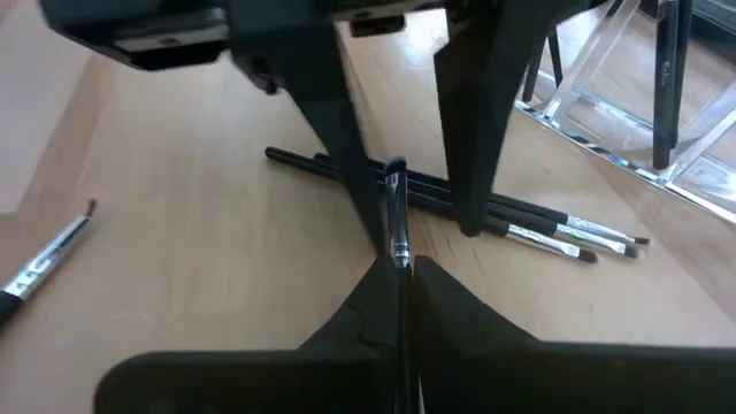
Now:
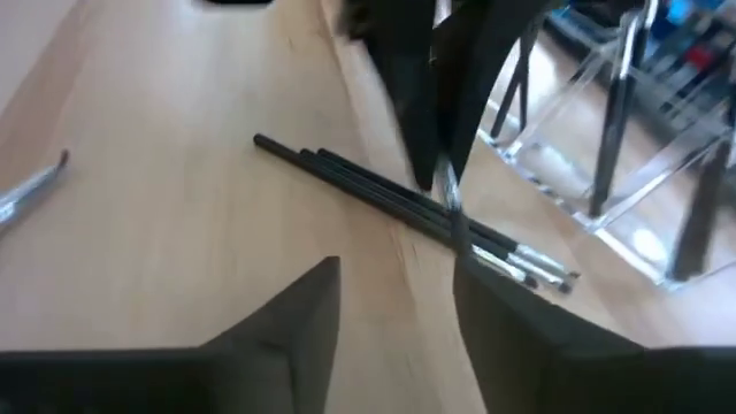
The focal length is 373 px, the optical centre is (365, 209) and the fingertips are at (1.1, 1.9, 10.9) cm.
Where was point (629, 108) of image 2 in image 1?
[684, 34]
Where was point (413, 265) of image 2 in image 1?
[447, 255]
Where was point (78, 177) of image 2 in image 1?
[107, 222]
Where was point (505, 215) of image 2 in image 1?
[550, 185]
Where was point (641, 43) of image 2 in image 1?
out of view
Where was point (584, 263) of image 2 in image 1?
[655, 225]
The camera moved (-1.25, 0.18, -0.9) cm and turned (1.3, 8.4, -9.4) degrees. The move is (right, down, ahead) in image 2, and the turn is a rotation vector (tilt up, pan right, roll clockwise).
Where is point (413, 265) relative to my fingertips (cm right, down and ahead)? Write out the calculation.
In image 1: (447, 255)
Lens distortion: small
Without the rotation = (447, 255) rotated by (-1.3, -8.4, 9.4) degrees = (382, 271)
Shift in x = 382 - 413 = -31 px
Pixels from centre = 382 - 365 = 17 px
Depth = (focal length · move right - pixels from centre · move ahead) / shift = (373 · (-1.25) - 17 · (-0.9)) / (-31) = (-466.25 - (-15.3)) / (-31) = -450.95 / (-31) = 14.5 cm
Right of the camera = (x - centre x) · depth / focal length = (413 - 365) · 14.5 / 373 = 1.9 cm
Down from the camera = (y - centre y) · depth / focal length = (265 - 209) · 14.5 / 373 = 2.2 cm
Offset = (right, down, depth) - fingertips = (1.9, 2.2, 14.5) - (1.1, 1.9, 10.9) = (0.8, 0.3, 3.6) cm
Between the fingers? no
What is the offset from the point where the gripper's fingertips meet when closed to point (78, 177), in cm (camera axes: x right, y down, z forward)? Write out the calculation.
In image 1: (107, 222)
Lens distortion: small
Without the rotation = (107, 222) rotated by (-1.3, -8.4, 9.4) degrees = (17, 180)
Shift in x = 17 - 78 = -61 px
Pixels from centre = 17 - 365 = -348 px
Depth = (focal length · move right - pixels from centre · move ahead) / shift = (373 · (-1.25) - (-348) · (-0.9)) / (-61) = (-466.25 - 313.2) / (-61) = -779.45 / (-61) = 12.8 cm
Right of the camera = (x - centre x) · depth / focal length = (78 - 365) · 12.8 / 373 = -9.8 cm
Down from the camera = (y - centre y) · depth / focal length = (177 - 209) · 12.8 / 373 = -1.1 cm
Offset = (right, down, depth) - fingertips = (-9.8, -1.1, 12.8) - (1.1, 1.9, 10.9) = (-10.9, -3.0, 1.9) cm
Between the fingers? no
